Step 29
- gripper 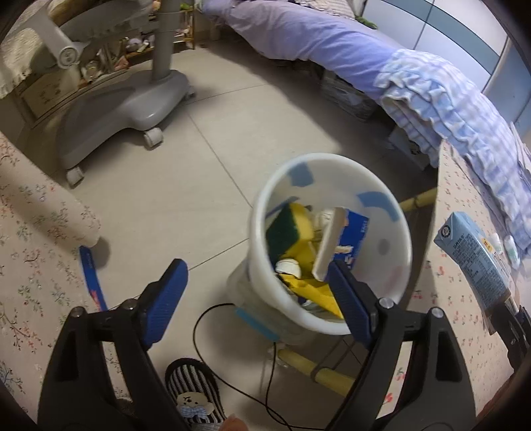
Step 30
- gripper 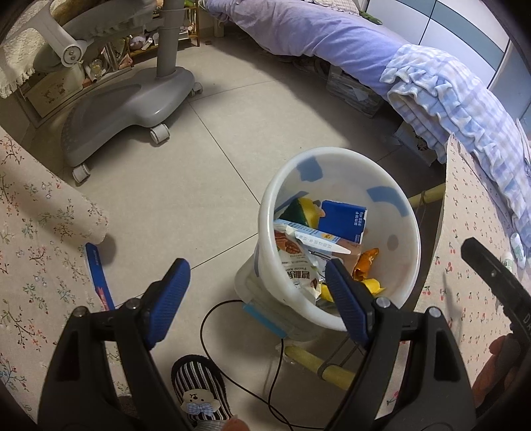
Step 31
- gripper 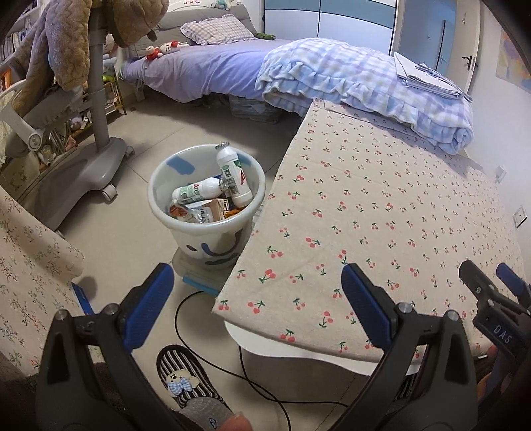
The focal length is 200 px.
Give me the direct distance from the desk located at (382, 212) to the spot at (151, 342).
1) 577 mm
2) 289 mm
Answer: 1
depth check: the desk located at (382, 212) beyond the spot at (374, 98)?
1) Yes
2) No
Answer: 2
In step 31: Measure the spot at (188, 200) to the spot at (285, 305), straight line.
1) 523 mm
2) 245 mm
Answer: 2
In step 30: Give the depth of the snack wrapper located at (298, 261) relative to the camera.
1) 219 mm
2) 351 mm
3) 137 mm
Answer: 1
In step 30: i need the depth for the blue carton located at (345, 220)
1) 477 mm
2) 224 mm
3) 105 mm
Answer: 2
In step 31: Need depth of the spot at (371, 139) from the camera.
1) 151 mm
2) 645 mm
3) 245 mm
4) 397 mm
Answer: 4
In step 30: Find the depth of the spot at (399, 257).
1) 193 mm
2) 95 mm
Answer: 1
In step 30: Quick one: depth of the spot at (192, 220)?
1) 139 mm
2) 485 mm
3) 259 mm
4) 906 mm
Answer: 2
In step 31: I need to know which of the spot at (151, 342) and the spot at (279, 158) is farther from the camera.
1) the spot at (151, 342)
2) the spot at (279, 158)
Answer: 2
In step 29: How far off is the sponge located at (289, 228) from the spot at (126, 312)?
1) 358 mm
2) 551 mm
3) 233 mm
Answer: 3
